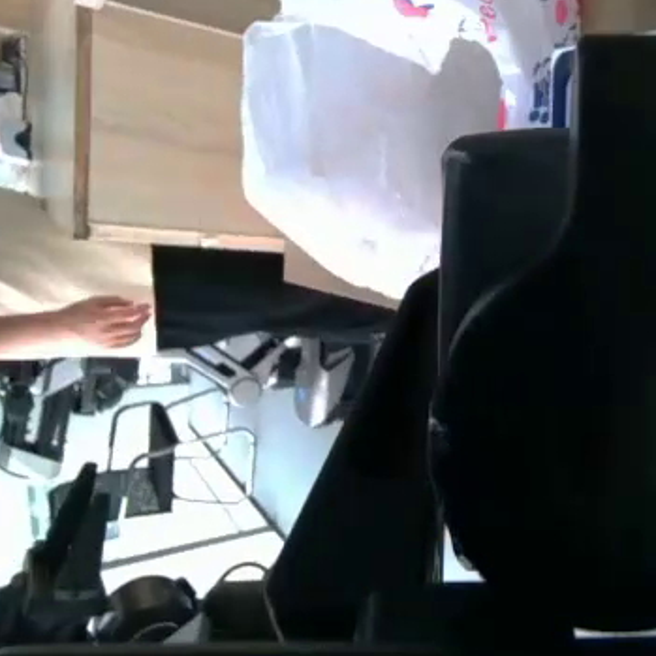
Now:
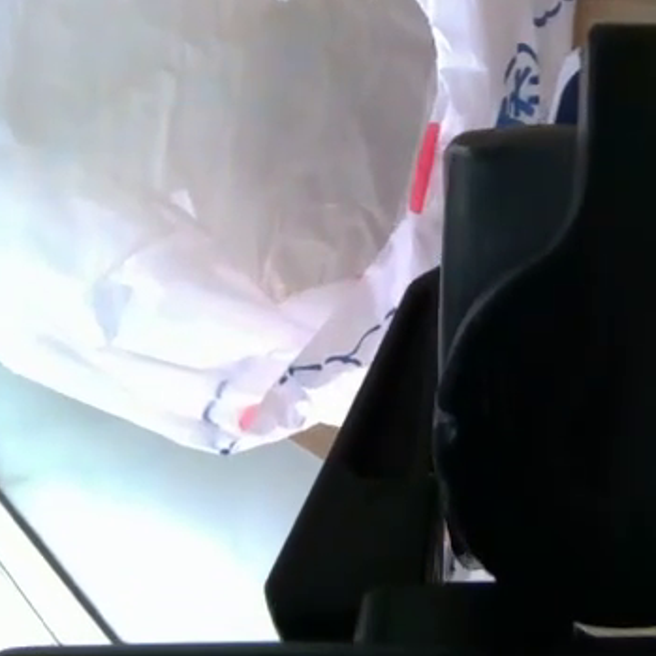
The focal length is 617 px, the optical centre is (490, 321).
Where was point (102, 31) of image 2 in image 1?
[362, 120]
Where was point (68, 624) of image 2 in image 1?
hidden
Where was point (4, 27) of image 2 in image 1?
[323, 127]
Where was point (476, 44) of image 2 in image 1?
[526, 68]
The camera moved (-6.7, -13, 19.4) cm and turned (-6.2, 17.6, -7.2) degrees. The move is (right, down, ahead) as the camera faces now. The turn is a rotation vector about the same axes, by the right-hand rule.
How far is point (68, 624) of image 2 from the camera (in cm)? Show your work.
In image 1: hidden, so can't triangulate
Depth ≈ 183.3 cm
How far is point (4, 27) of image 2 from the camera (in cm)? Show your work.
In image 1: (323, 127)
Lens distortion: small
Without the rotation = (323, 127) rotated by (6.2, -17.6, 7.2) degrees = (117, -21)
Disparity in x = 117 - 4 = 113 px
Pixels from centre = 117 - 490 = -373 px
Depth = (focal length · move right - pixels from centre · move ahead) / disparity = (617 · (-6.7) - (-373) · 19.4) / 113 = (-4133.9 - (-7236.2)) / 113 = 3102.3 / 113 = 27.5 cm
